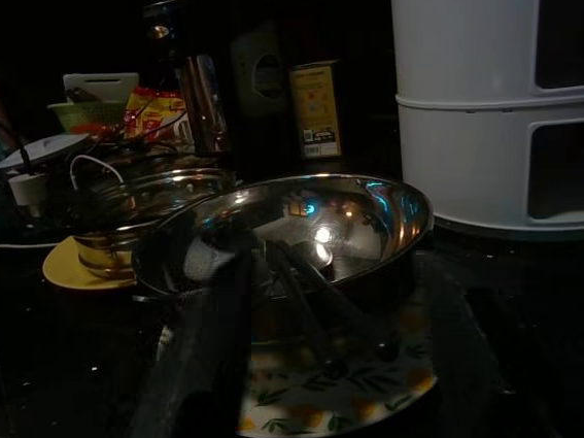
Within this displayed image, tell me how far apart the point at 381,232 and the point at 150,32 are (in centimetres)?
45.3

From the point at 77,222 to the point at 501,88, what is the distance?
0.36 m

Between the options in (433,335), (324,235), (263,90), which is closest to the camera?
(433,335)

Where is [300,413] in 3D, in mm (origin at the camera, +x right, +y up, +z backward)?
(4, -86, -188)

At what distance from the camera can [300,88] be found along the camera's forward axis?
2.042 feet

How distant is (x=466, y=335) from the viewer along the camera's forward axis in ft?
0.25

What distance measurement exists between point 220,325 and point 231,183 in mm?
356

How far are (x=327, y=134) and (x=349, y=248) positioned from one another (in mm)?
412

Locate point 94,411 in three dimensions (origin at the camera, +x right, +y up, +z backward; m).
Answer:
(-0.107, -0.104, -0.232)

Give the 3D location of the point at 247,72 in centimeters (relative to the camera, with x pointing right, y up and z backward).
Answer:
(-6.2, 20.7, -58.3)

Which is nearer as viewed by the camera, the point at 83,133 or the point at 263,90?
the point at 263,90

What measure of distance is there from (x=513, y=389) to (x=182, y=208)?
0.23 m

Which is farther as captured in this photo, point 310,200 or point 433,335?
point 310,200

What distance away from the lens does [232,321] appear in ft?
0.26

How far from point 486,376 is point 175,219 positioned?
0.23 m

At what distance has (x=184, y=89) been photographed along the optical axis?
600 millimetres

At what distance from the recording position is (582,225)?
0.30 metres

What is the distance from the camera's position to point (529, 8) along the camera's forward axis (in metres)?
0.27

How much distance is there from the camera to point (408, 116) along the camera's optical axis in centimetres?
37.8

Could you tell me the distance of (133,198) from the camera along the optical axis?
0.44 metres

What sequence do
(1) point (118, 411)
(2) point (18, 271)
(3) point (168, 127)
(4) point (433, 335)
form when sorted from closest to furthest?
(4) point (433, 335), (1) point (118, 411), (2) point (18, 271), (3) point (168, 127)

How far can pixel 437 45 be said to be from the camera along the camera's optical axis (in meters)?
0.32

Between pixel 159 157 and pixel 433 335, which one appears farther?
pixel 159 157
